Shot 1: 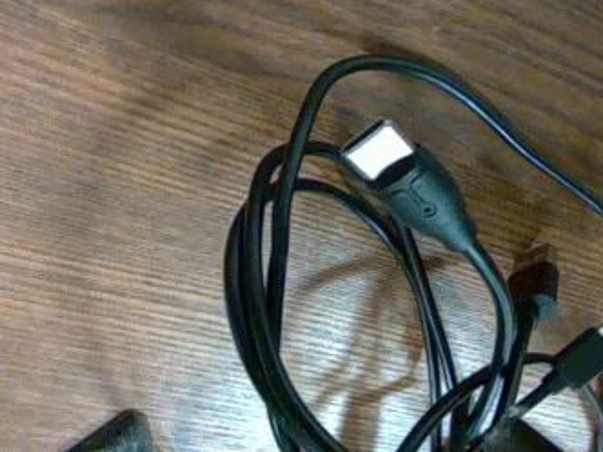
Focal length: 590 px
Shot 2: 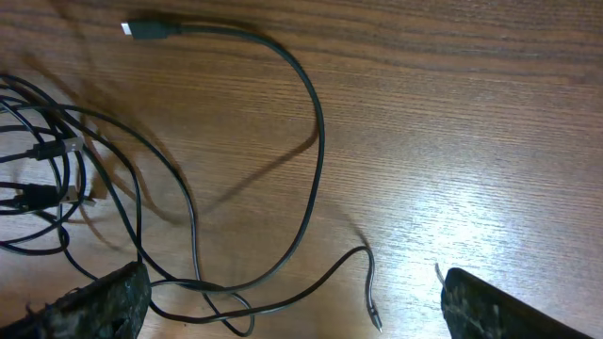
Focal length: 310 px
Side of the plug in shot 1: right.
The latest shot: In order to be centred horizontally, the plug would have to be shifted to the right.
